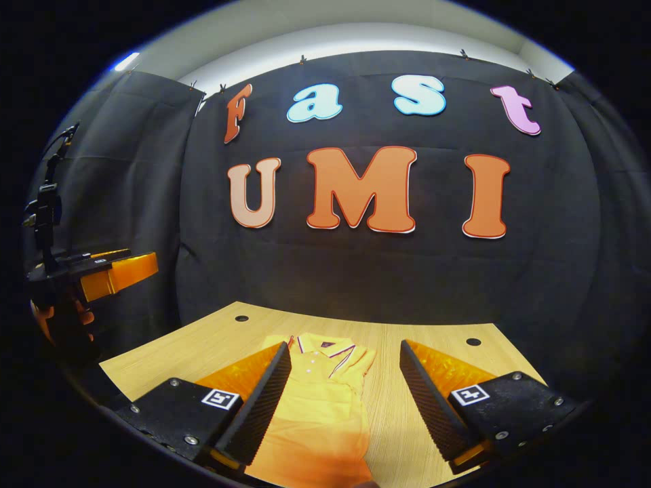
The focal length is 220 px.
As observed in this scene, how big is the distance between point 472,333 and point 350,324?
0.437 metres

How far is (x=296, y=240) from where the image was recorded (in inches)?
30.09

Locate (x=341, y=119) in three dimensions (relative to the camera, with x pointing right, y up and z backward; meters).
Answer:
(0.047, 0.488, -0.637)

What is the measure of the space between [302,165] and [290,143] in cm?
12.0

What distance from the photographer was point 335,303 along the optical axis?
764mm

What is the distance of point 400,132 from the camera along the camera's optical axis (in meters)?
0.580

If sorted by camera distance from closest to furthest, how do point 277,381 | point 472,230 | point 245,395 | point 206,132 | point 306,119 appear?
point 245,395 < point 277,381 < point 472,230 < point 306,119 < point 206,132

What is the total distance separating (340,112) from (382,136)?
190 mm

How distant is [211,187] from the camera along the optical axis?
2.866 ft

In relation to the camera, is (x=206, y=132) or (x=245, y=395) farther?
(x=206, y=132)

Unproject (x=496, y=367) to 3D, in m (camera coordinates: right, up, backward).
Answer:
(0.431, -0.359, -0.335)

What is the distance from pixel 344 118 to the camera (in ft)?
2.074

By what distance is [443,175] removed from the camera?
1.828 feet

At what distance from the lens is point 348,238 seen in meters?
0.699

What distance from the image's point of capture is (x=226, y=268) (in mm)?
877

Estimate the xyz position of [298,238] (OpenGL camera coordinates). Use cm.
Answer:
(-9.4, 2.3, -76.0)

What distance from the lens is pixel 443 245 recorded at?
601 millimetres

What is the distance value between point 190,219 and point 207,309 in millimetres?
484

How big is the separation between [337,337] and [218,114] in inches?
50.16

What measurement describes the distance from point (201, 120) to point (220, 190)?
0.535m

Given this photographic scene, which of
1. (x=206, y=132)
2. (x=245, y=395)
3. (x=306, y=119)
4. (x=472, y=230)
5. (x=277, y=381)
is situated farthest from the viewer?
(x=206, y=132)

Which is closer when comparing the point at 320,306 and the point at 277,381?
the point at 277,381

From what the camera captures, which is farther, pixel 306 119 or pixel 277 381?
pixel 306 119
